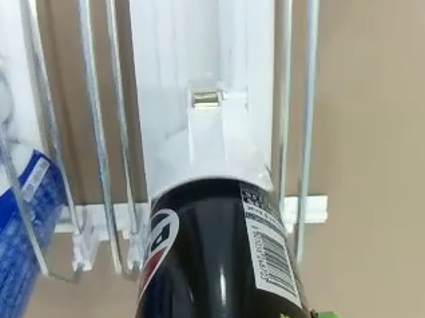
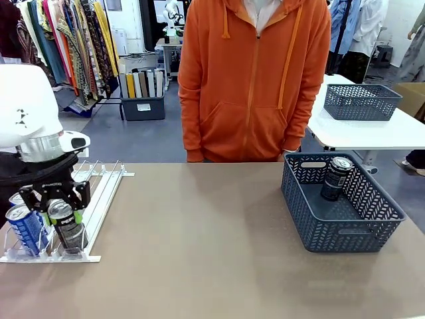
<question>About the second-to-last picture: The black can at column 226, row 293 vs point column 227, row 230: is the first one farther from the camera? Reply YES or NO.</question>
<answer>NO</answer>
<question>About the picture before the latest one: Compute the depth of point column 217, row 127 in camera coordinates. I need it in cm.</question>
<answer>Point column 217, row 127 has a depth from the camera of 19.0 cm.</answer>
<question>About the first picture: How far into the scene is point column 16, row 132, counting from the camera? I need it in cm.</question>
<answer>From where the picture was taken, point column 16, row 132 is about 23.2 cm away.</answer>
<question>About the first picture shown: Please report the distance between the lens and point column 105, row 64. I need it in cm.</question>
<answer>The distance between the lens and point column 105, row 64 is 22.5 cm.</answer>
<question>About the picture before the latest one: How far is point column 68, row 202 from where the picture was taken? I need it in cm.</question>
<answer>From the lens, point column 68, row 202 is about 23.6 cm away.</answer>
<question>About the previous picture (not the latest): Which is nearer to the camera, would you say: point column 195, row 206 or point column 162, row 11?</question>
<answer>The nearer to the camera, of point column 195, row 206 and point column 162, row 11, is point column 195, row 206.</answer>
